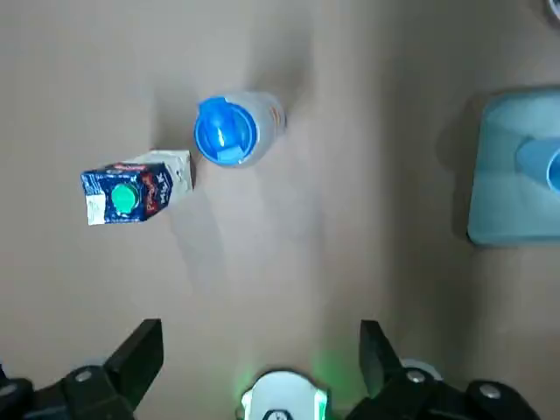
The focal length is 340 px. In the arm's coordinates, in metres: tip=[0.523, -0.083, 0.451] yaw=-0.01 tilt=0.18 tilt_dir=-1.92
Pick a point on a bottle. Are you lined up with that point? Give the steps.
Bottle: at (238, 126)
Going straight down, the gripper lands at: (297, 166)
Error right in the image ≈ -0.049 m
Error up in the image ≈ 0.080 m
Image right, in the arm's axes = (cos(yaw), sin(yaw)) = (cos(-0.01), sin(-0.01)) = (1.000, -0.010)
Image up, in the arm's axes = (-sin(yaw), cos(yaw)) = (0.010, 1.000)
Move = error right · image right + error up · image up = -0.049 · (1.000, -0.010) + 0.080 · (0.010, 1.000) = (-0.048, 0.080) m
Goal = tip + move = (0.523, -0.083) + (-0.048, 0.080) = (0.475, -0.003) m
Length of the move = √((-0.048)² + 0.080²) = 0.093 m
Lined up (within 0.02 m)? 0.093 ≥ 0.02, so no
